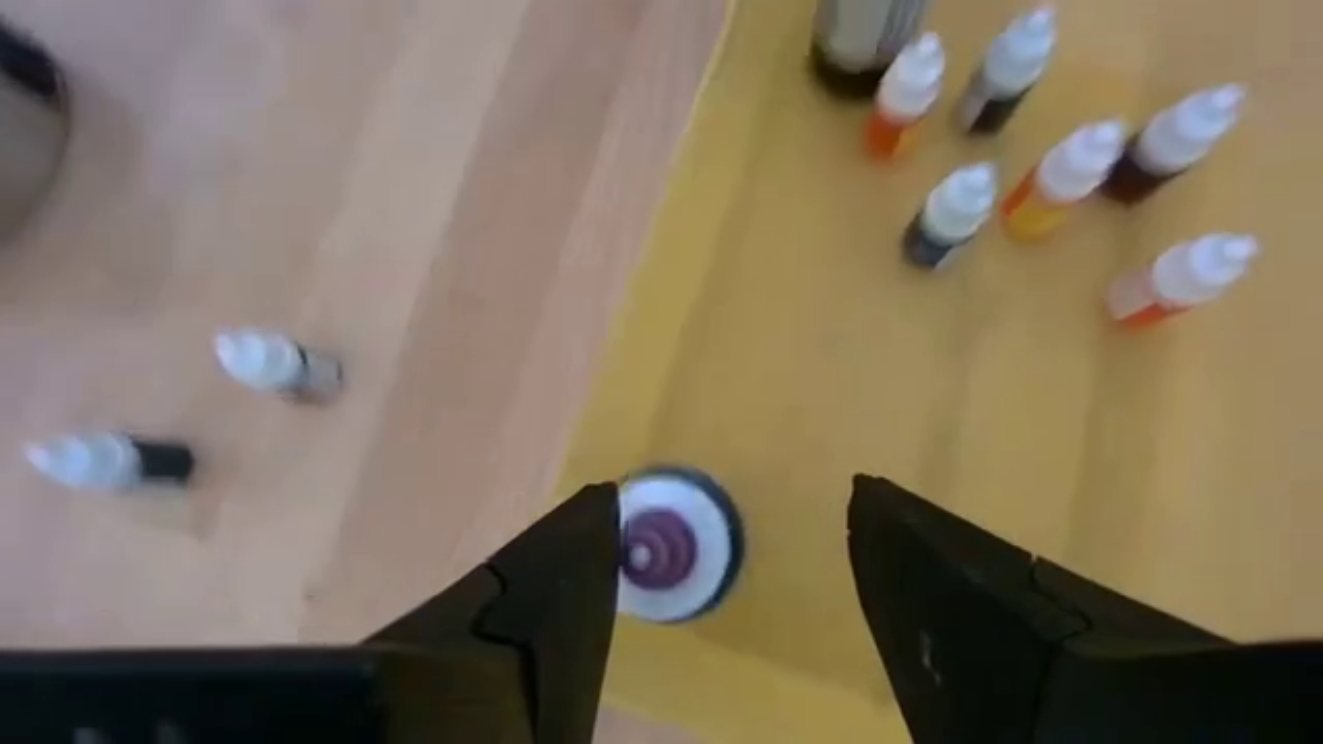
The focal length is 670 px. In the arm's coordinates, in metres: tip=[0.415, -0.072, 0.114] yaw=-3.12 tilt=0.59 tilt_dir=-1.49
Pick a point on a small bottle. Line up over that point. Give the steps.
Small bottle: pixel (1183, 133)
Going straight down, the gripper lands at: (714, 520)
Offset right in the image ≈ 0.139 m
Offset up in the image ≈ 0.110 m
Image right, in the arm's axes = (cos(yaw), sin(yaw)) = (cos(-3.12), sin(-3.12)) = (-1.000, -0.022)
Image up, in the arm's axes = (-sin(yaw), cos(yaw)) = (0.022, -1.000)
Move = offset right × image right + offset up × image up = 0.139 × (-1.000, -0.022) + 0.110 × (0.022, -1.000) = (-0.137, -0.113) m
New position = tip + move = (0.415, -0.072) + (-0.137, -0.113) = (0.278, -0.185) m
Length of the move = √((-0.137)² + (-0.113)²) = 0.178 m
Lined up to begin with (within 0.02 m)? 0.178 ≥ 0.02, so no
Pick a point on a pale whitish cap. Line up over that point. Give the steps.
Pale whitish cap: pixel (255, 352)
Going straight down, the gripper lands at: (714, 520)
Offset right in the image ≈ -0.141 m
Offset up in the image ≈ 0.050 m
Image right, in the arm's axes = (cos(yaw), sin(yaw)) = (cos(-3.12), sin(-3.12)) = (-1.000, -0.022)
Image up, in the arm's axes = (-sin(yaw), cos(yaw)) = (0.022, -1.000)
Move = offset right × image right + offset up × image up = -0.141 × (-1.000, -0.022) + 0.050 × (0.022, -1.000) = (0.142, -0.047) m
New position = tip + move = (0.415, -0.072) + (0.142, -0.047) = (0.557, -0.119) m
Length of the move = √(0.142² + (-0.047)²) = 0.150 m
Lined up to begin with (within 0.02 m)? 0.150 ≥ 0.02, so no
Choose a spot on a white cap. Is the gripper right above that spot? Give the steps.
White cap: pixel (912, 81)
Going straight down, the gripper lands at: (714, 520)
Offset right in the image ≈ 0.062 m
Offset up in the image ≈ 0.130 m
Image right, in the arm's axes = (cos(yaw), sin(yaw)) = (cos(-3.12), sin(-3.12)) = (-1.000, -0.022)
Image up, in the arm's axes = (-sin(yaw), cos(yaw)) = (0.022, -1.000)
Move = offset right × image right + offset up × image up = 0.062 × (-1.000, -0.022) + 0.130 × (0.022, -1.000) = (-0.059, -0.131) m
New position = tip + move = (0.415, -0.072) + (-0.059, -0.131) = (0.356, -0.203) m
Length of the move = √((-0.059)² + (-0.131)²) = 0.144 m
Lined up (within 0.02 m)? 0.144 ≥ 0.02, so no
